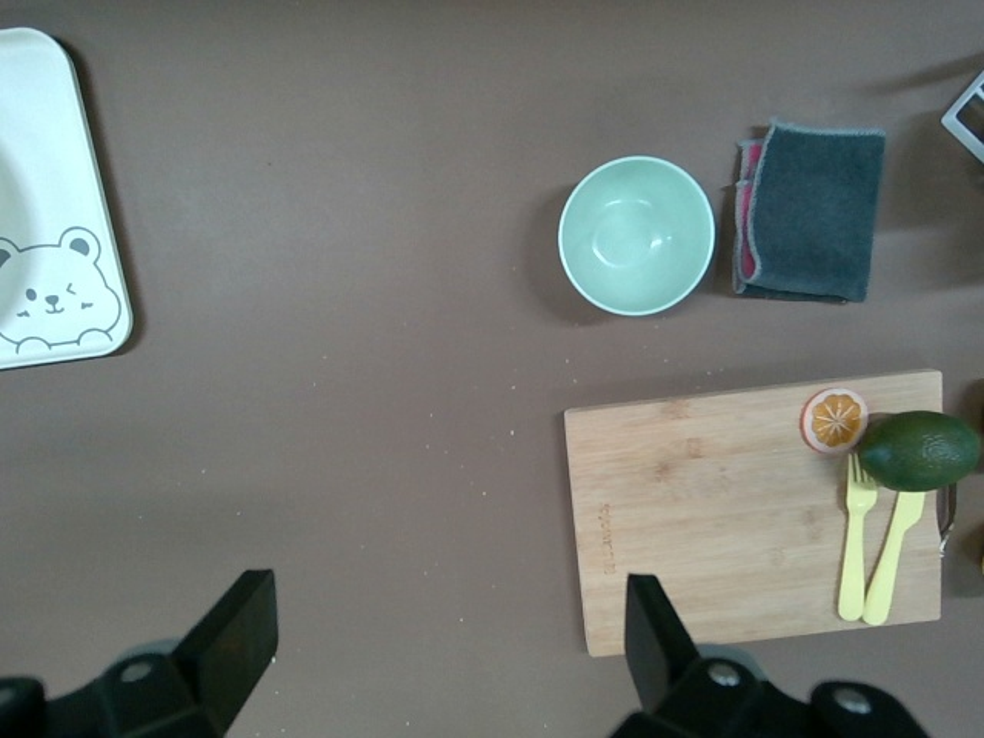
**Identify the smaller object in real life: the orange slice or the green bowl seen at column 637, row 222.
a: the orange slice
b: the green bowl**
a

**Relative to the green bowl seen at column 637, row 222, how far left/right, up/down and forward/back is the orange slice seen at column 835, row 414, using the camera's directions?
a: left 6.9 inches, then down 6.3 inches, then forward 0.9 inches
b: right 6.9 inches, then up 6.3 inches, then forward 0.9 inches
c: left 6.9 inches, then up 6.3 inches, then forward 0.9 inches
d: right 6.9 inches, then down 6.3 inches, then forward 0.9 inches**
d

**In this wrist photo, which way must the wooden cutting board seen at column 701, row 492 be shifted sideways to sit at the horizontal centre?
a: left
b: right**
a

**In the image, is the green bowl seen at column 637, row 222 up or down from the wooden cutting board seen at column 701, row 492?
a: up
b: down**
a

